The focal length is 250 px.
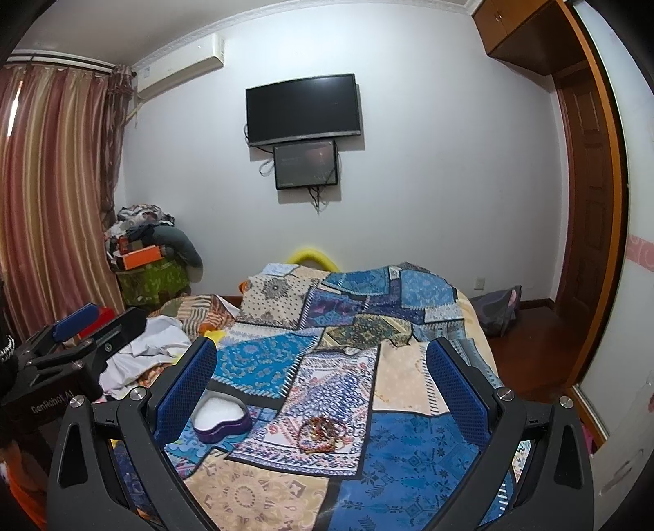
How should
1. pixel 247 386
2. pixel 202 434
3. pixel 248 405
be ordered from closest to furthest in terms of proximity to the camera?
1. pixel 202 434
2. pixel 248 405
3. pixel 247 386

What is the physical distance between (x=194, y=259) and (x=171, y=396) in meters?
1.899

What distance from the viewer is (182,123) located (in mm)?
1513

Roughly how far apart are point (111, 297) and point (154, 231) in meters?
0.624

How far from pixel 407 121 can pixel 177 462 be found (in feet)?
5.940

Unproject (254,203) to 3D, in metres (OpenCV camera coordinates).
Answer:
(-0.438, -0.452, 1.640)

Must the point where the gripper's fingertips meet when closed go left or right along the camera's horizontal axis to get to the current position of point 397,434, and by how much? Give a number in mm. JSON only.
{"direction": "right", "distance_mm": 101}

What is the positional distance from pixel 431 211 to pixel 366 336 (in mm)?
1193

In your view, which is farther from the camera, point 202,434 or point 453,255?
point 453,255

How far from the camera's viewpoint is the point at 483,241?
148.2 centimetres

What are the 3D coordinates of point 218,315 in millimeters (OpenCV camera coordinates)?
(-485, 218, 1140)

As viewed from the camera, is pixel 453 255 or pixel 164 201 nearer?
pixel 453 255

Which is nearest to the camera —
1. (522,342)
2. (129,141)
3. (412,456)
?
(412,456)

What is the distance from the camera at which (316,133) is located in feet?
4.515

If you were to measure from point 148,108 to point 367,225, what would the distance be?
2.123 metres

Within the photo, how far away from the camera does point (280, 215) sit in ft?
5.391

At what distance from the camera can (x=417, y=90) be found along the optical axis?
1.243 m

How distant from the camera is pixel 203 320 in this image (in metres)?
1.106

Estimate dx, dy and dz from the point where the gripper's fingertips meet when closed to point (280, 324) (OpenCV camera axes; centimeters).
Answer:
(-11.9, 13.0, 63.7)

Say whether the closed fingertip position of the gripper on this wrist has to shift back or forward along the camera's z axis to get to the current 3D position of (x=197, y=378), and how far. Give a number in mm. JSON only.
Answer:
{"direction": "back", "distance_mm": 37}

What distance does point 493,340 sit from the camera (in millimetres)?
1336

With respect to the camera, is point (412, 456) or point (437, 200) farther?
point (437, 200)

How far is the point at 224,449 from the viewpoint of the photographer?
0.292m

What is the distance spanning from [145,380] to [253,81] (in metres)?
1.841

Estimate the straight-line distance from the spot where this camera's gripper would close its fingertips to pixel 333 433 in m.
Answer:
0.248

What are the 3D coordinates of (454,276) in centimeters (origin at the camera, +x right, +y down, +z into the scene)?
(95.3, 4.6, 159.8)

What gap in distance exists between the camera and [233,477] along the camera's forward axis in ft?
0.722
